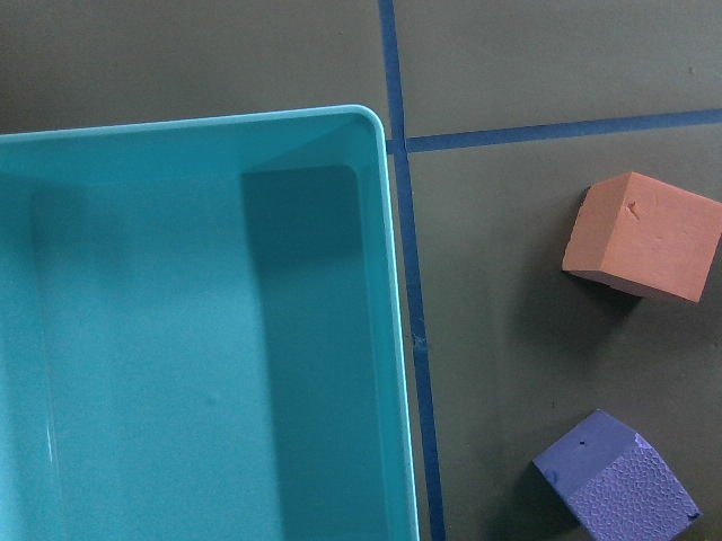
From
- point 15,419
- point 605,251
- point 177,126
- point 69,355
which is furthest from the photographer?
point 69,355

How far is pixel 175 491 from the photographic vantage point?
359mm

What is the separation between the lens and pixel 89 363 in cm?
35.4

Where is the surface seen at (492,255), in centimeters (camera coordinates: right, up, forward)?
(9.0, 1.3, 36.3)

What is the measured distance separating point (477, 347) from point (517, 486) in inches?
4.03

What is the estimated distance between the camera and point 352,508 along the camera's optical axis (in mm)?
364

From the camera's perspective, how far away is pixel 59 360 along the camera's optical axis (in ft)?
1.158

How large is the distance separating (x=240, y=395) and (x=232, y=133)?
0.593 ft

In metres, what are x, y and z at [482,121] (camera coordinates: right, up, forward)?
(0.083, 0.105, 0.360)

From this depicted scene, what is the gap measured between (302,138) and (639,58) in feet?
0.809

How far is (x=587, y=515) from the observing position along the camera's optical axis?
315mm

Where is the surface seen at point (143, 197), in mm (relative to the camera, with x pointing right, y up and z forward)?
(-146, 51, 352)

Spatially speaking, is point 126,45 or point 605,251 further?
point 126,45

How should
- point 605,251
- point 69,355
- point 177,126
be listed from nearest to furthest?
1. point 177,126
2. point 605,251
3. point 69,355

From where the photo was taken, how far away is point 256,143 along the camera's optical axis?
0.290 metres

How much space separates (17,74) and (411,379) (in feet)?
1.101

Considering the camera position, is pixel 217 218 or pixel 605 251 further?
pixel 217 218

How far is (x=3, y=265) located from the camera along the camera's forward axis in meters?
0.327

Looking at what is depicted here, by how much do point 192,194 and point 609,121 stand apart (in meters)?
0.290

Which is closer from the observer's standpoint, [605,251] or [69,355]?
[605,251]

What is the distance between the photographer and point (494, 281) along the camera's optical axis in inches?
14.31

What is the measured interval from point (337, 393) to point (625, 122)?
10.77 inches

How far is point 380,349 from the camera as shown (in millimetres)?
333
